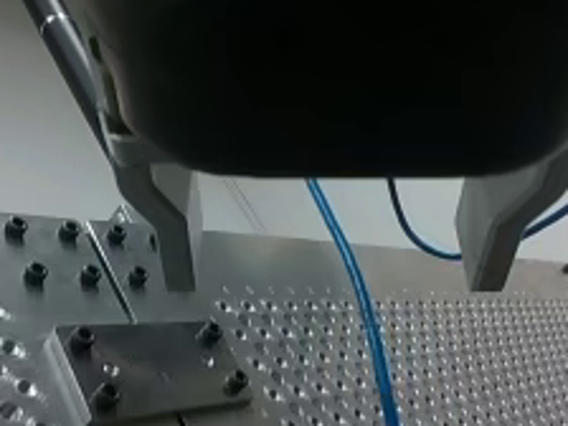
What's the distance to the spot at pixel 67,389 from the camera position? Measure in cm.
Answer: 32 cm
Work out how far the spot at pixel 460,6 is from the camera's viewpoint. Measure in cm.
Answer: 8 cm
Out of the spot at pixel 371,297 and the spot at pixel 493,16, which is closer in?
Answer: The spot at pixel 493,16
Can you see whether the spot at pixel 77,346 or the spot at pixel 394,259 is farther from the camera?
Answer: The spot at pixel 394,259
the depth at the spot at pixel 437,308? Measure in cm.
Answer: 62 cm
